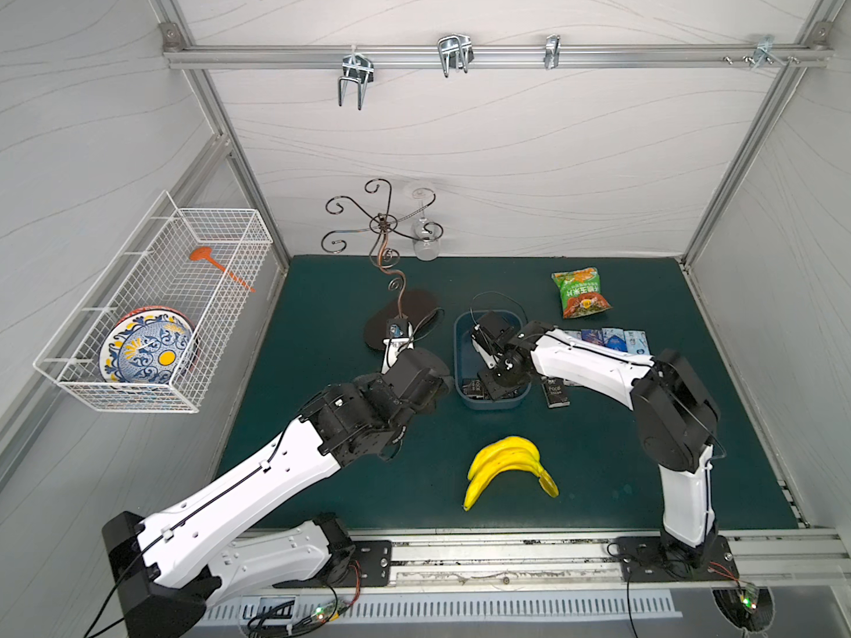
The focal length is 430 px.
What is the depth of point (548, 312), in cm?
110.2
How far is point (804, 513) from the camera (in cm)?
85.5
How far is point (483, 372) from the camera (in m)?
0.841
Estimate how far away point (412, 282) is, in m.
1.011
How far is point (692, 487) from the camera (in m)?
0.569
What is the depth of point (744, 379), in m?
1.051
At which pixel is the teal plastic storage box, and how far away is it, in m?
(468, 362), 1.012 m
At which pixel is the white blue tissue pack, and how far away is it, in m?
(636, 341), 1.026 m
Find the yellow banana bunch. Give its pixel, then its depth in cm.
(518, 454), 82.2 cm
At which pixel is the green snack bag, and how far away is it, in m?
(580, 293), 1.097 m
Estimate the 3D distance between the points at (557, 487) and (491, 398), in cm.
20.4
